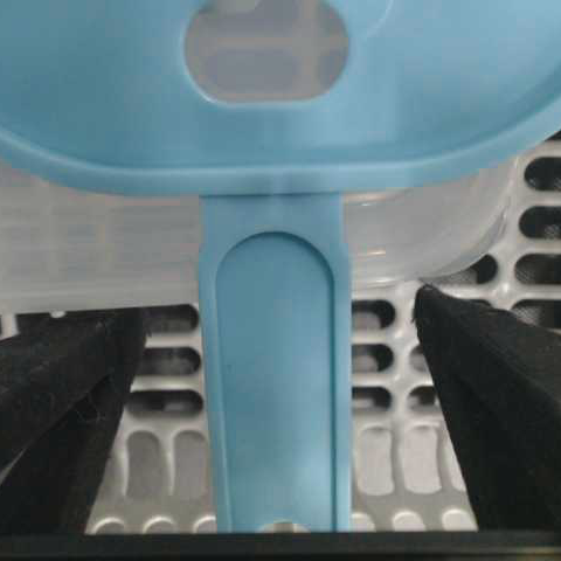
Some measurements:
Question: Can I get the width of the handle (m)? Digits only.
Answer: 0.026

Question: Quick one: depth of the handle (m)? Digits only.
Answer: 0.133

